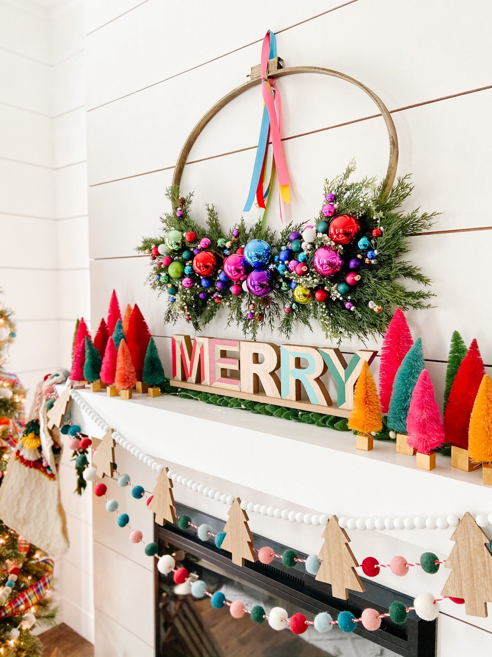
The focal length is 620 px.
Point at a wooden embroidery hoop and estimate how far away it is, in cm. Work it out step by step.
Pixel: (285, 73)
Edges: (202, 116), (389, 112)
Apparent size = sqrt((389 - 202)^2 + (116 - 112)^2) = 187 px
Physical size: about 44.0 cm
Depth = focal length * physical size / apparent size = 620 * 44.0 / 187 = 145.9 cm
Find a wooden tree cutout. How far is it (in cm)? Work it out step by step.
Pixel: (338, 561)
Edges: (331, 516), (345, 599)
Apparent size = sqrt((345 - 331)^2 + (599 - 516)^2) = 84 px
Physical size: about 16.0 cm
Depth = focal length * physical size / apparent size = 620 * 16.0 / 84 = 118.1 cm
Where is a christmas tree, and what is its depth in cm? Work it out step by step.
Pixel: (464, 398)
Edges: (453, 444), (475, 340)
Apparent size = sqrt((475 - 453)^2 + (444 - 340)^2) = 106 px
Physical size: about 19.2 cm
Depth = focal length * physical size / apparent size = 620 * 19.2 / 106 = 112.3 cm
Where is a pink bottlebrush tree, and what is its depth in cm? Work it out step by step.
Pixel: (392, 355)
Edges: (382, 410), (400, 308)
Apparent size = sqrt((400 - 382)^2 + (410 - 308)^2) = 104 px
Physical size: about 20.6 cm
Depth = focal length * physical size / apparent size = 620 * 20.6 / 104 = 122.8 cm
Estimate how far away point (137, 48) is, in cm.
183.9
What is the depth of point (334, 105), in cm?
138.6
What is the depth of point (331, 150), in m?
1.394
